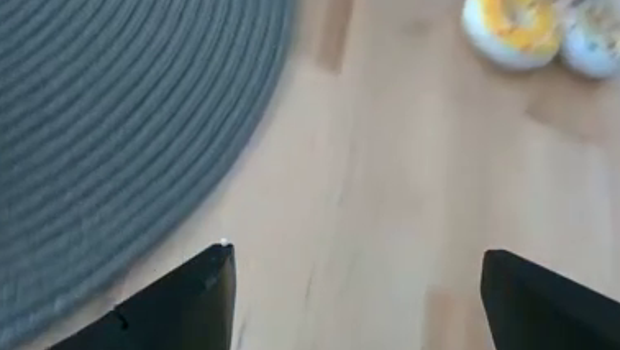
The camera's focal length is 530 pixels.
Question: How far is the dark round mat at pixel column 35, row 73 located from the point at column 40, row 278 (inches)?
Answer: 3 inches.

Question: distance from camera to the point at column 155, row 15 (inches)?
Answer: 8 inches.

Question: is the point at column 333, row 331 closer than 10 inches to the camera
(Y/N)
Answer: Y.

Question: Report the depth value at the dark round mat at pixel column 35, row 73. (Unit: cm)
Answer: 17 centimetres.

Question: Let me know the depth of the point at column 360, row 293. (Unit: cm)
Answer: 18 centimetres.

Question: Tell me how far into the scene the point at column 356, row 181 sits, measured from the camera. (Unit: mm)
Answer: 196 millimetres.

